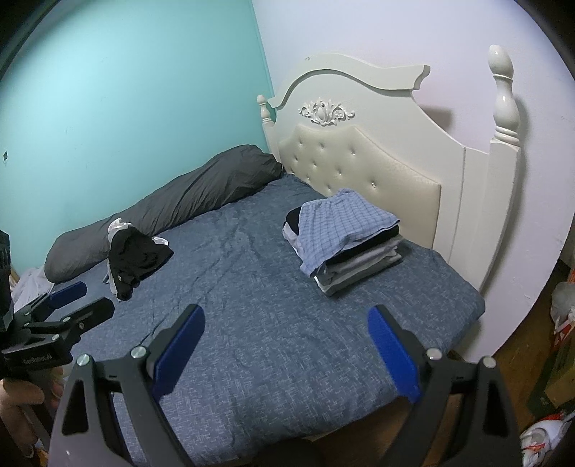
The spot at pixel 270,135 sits one hundred thirty-eight centimetres from the camera.
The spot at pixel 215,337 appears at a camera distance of fifty-two centimetres.
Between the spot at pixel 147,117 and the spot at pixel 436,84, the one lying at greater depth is the spot at pixel 147,117.
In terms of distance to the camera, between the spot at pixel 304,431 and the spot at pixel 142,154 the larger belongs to the spot at pixel 142,154.
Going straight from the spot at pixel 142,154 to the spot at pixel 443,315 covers one hundred sixty-five centimetres.
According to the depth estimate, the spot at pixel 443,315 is thirty-eight centimetres from the camera.
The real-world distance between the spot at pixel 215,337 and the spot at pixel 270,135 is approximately one hundred thirty-two centimetres.
